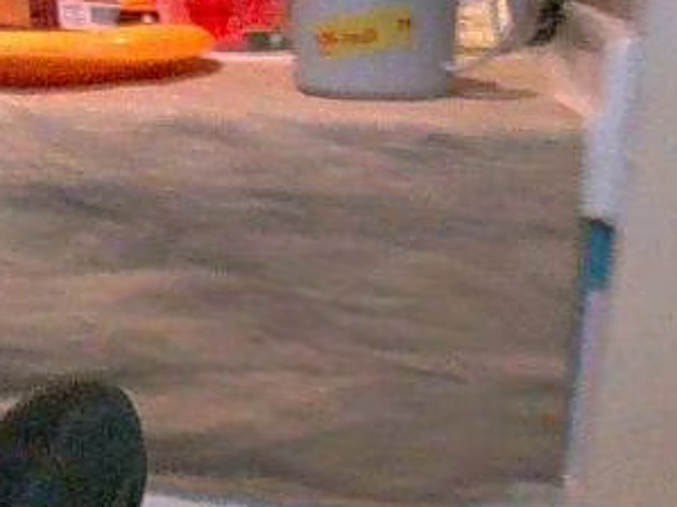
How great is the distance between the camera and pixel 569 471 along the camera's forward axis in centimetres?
41.8

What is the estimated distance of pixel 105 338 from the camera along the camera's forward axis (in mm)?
434

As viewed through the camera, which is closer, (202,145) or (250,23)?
(202,145)

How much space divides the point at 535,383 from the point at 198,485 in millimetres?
185

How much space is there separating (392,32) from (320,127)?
2.69 inches

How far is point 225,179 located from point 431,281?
0.322 ft

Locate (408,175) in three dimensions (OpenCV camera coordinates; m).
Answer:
(0.029, -0.031, 0.381)

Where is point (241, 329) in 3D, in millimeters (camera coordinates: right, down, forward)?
(-45, 36, 421)

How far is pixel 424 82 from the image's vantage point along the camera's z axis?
1.414ft

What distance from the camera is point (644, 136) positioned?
36.3 cm

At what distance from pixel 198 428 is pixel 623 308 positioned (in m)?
0.21

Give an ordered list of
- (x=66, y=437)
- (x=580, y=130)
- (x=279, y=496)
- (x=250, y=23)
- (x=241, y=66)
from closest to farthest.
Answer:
(x=66, y=437)
(x=580, y=130)
(x=279, y=496)
(x=241, y=66)
(x=250, y=23)

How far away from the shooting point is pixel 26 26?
0.88 meters

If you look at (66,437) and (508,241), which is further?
(508,241)

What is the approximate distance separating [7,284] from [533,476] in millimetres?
262

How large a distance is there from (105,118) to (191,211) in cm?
5.3

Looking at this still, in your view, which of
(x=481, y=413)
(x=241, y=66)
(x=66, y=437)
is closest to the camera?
(x=66, y=437)

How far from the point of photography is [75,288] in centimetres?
42.7

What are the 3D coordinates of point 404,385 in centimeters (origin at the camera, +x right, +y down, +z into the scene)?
(3.0, 6.1, 41.5)

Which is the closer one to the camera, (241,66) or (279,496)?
(279,496)

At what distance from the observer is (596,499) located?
16.50 inches

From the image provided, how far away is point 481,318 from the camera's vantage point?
0.40 metres

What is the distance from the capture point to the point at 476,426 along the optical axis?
1.370 ft
